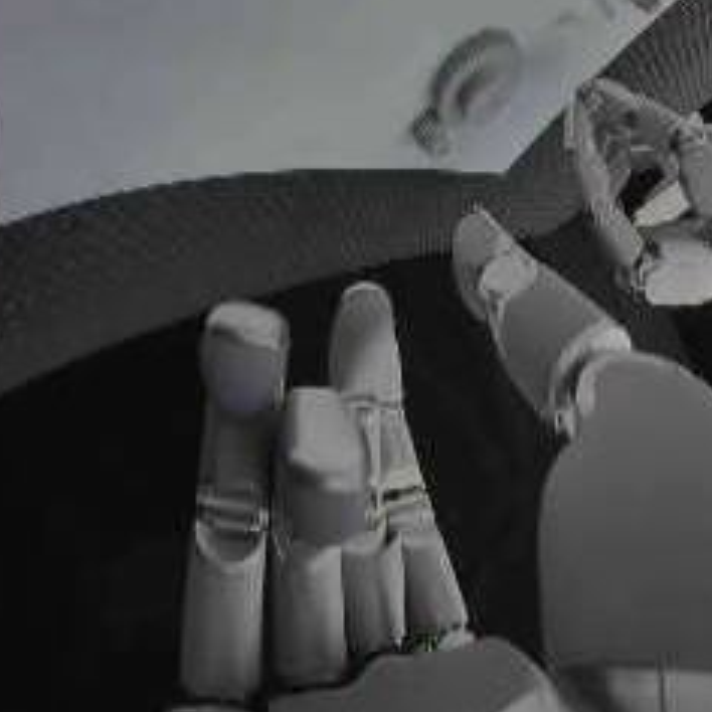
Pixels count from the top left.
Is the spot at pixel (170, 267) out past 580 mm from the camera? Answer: Nope
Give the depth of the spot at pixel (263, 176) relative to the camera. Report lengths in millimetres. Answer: 224 mm from the camera.
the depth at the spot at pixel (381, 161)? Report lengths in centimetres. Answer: Around 26.8 cm.
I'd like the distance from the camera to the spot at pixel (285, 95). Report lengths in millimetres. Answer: Close to 183 mm.
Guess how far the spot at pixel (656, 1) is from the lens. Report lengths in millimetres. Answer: The camera is 176 mm from the spot at pixel (656, 1).
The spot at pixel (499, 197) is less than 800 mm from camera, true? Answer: Yep
